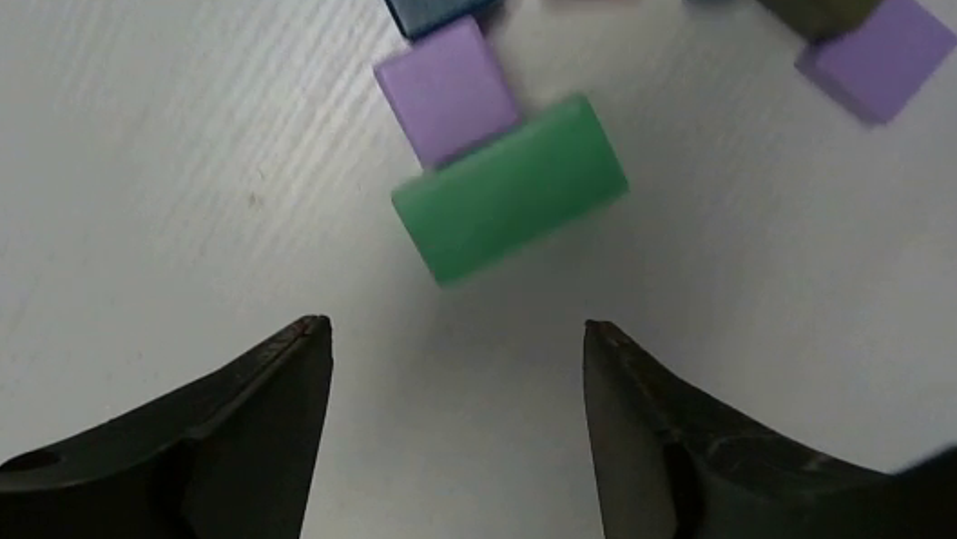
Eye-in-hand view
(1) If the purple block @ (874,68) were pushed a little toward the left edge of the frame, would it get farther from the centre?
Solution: No
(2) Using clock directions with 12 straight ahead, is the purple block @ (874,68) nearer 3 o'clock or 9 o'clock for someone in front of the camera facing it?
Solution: 9 o'clock
